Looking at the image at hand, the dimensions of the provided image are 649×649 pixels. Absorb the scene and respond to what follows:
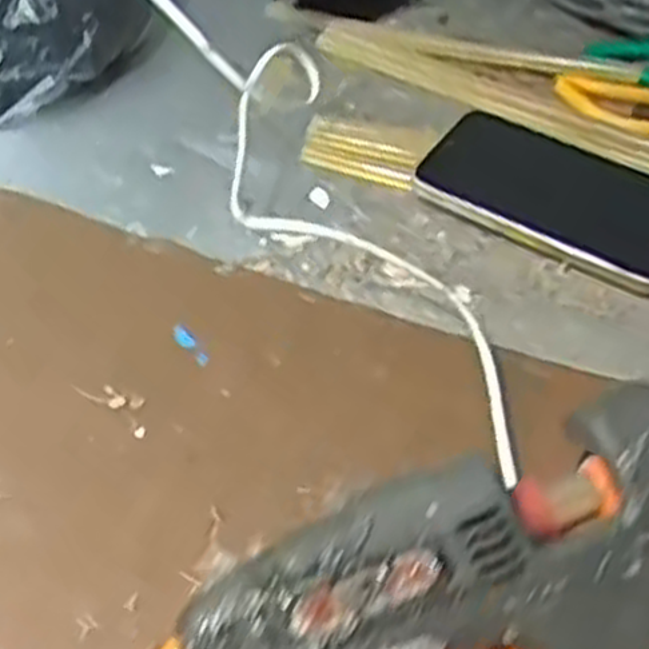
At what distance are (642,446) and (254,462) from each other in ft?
0.735

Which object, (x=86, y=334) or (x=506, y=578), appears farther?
(x=86, y=334)

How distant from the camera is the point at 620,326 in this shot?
1.858ft

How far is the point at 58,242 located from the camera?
23.28 inches

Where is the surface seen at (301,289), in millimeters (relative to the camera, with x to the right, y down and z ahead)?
(-14, -19, 578)

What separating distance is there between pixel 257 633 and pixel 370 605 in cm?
3.3

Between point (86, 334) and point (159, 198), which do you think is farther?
point (159, 198)

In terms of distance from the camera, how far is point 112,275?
1.871 ft

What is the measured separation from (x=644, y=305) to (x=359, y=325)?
0.150 metres

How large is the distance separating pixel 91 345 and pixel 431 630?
0.969ft

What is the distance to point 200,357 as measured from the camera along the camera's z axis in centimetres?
53.1

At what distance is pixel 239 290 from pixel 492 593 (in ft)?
1.017

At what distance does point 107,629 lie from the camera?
41.6 cm

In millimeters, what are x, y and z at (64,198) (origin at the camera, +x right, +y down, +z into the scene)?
(-164, -80, 640)

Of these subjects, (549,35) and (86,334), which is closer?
(86,334)

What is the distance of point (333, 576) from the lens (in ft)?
0.945

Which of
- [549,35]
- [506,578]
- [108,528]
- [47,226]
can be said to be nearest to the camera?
[506,578]

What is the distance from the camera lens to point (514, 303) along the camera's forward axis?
0.578m

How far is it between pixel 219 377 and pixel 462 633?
10.18 inches

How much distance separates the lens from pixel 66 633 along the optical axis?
41.2cm

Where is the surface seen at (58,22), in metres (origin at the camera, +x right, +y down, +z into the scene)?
(-0.177, -0.199, 0.681)

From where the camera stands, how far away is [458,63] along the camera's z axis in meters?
0.743

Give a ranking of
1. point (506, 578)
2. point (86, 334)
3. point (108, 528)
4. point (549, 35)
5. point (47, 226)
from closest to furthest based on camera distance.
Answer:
1. point (506, 578)
2. point (108, 528)
3. point (86, 334)
4. point (47, 226)
5. point (549, 35)
